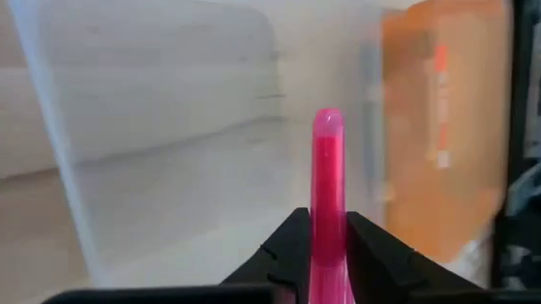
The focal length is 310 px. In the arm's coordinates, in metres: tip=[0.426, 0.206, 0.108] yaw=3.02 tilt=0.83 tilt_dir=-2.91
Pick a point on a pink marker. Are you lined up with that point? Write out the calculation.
Pink marker: at (328, 201)
Spot straight below the gripper: (207, 195)
Offset right in the picture ≈ -0.010 m (measured in the arm's xy plane; from this camera angle, the point appears right of the landing spot)
Offset up in the picture ≈ 0.010 m
Picture right, in the arm's axes = (cos(yaw), sin(yaw)) = (cos(3.02), sin(3.02)) = (-0.993, 0.121)
Picture up, in the arm's axes = (-sin(yaw), cos(yaw)) = (-0.121, -0.993)
Move = offset right × picture right + offset up × picture up = -0.010 × (-0.993, 0.121) + 0.010 × (-0.121, -0.993) = (0.009, -0.011) m
New position = tip + move = (0.426, 0.206) + (0.009, -0.011) = (0.435, 0.195) m
Distance to move = √(0.009² + (-0.011)²) = 0.014 m
Lined up (within 0.02 m)? 0.014 < 0.02, so yes
